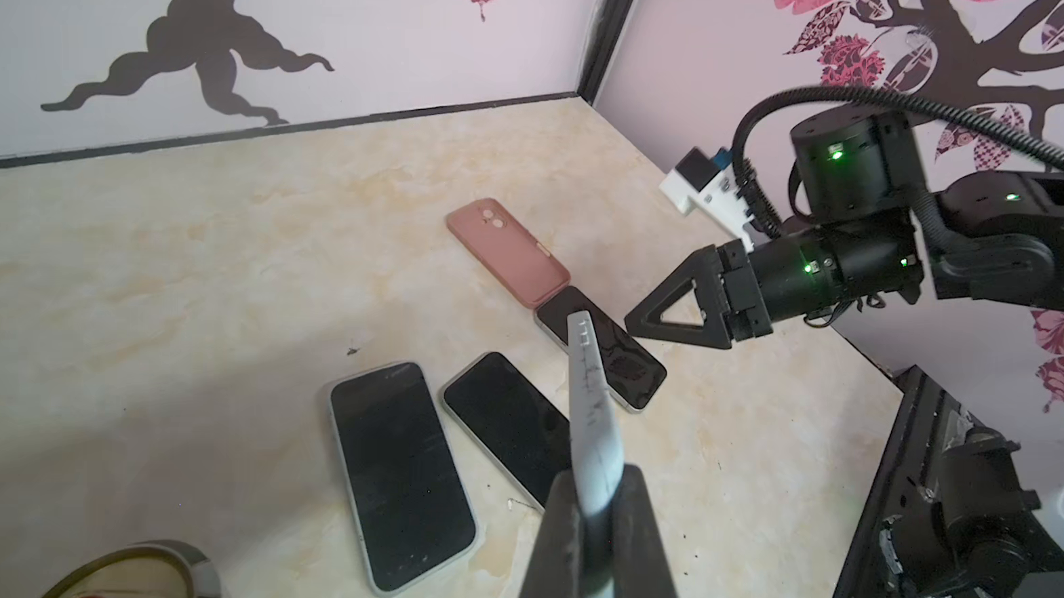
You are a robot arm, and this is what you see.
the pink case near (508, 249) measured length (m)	0.153
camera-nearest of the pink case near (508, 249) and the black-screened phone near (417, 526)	black-screened phone
